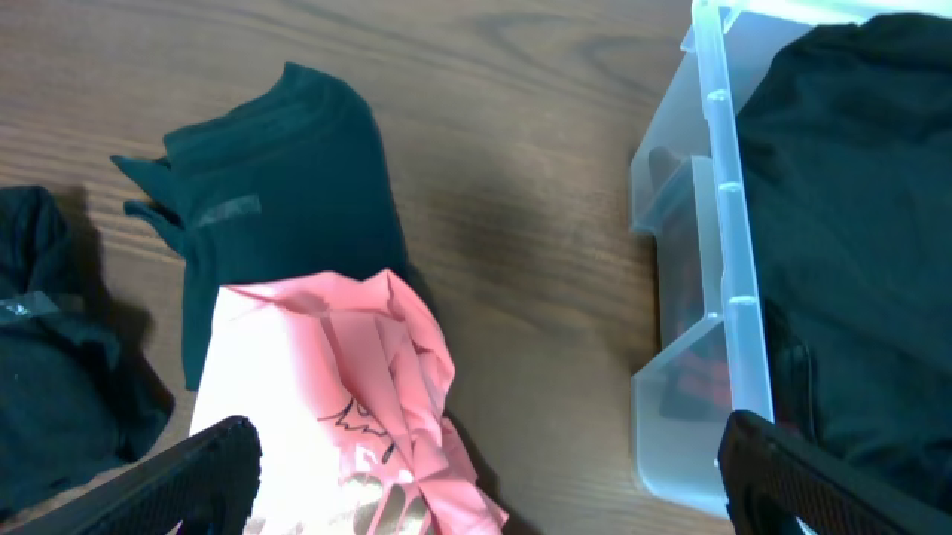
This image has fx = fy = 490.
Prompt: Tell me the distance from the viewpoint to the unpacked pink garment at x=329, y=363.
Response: 214 mm.

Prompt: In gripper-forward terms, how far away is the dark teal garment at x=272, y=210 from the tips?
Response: 192 mm.

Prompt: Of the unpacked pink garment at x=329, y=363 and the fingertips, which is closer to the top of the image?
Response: The unpacked pink garment at x=329, y=363.

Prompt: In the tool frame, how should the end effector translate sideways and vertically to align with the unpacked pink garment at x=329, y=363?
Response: Left by 66 mm and down by 60 mm.

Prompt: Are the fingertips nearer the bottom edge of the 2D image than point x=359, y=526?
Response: No.

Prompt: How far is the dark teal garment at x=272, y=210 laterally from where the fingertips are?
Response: Left by 118 mm.

